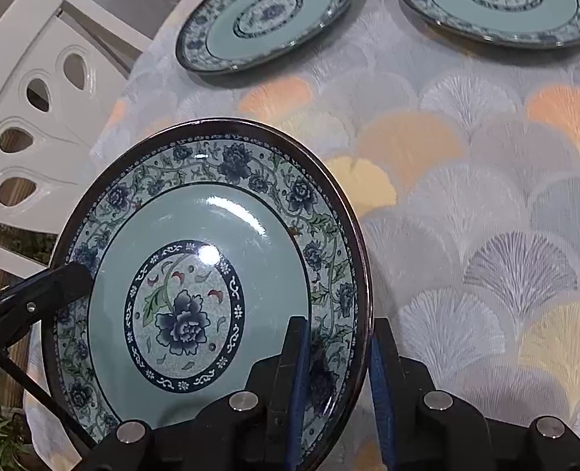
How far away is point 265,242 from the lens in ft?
0.50

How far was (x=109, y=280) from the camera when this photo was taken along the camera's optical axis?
177 millimetres

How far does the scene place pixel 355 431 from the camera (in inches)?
5.98

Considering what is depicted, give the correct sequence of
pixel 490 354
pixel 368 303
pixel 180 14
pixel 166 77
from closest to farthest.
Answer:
pixel 368 303 → pixel 490 354 → pixel 166 77 → pixel 180 14

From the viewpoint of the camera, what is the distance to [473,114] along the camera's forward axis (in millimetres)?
182

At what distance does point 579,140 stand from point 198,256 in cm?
20.7

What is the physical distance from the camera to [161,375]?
0.501 feet

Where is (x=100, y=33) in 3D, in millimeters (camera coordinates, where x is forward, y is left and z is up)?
(408, 271, 276)

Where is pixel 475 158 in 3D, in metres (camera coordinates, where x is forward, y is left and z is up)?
(0.173, -0.097, 0.041)

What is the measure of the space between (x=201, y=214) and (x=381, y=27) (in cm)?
18.6

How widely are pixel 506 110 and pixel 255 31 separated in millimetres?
211

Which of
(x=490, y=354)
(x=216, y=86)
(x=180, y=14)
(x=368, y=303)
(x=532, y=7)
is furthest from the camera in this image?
(x=180, y=14)

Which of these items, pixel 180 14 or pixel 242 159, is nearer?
pixel 242 159

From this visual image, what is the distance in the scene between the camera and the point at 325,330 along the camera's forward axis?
0.422 ft

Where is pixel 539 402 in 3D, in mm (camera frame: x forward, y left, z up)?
(123, -108, -75)

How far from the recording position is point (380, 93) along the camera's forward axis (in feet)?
0.69

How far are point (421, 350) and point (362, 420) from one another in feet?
0.14

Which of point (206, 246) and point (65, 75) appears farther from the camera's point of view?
point (65, 75)

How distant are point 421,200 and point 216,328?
117 millimetres

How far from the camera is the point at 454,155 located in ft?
0.59

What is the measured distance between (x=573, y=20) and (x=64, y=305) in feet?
1.18

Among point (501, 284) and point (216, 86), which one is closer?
point (501, 284)

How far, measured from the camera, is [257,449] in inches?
2.70
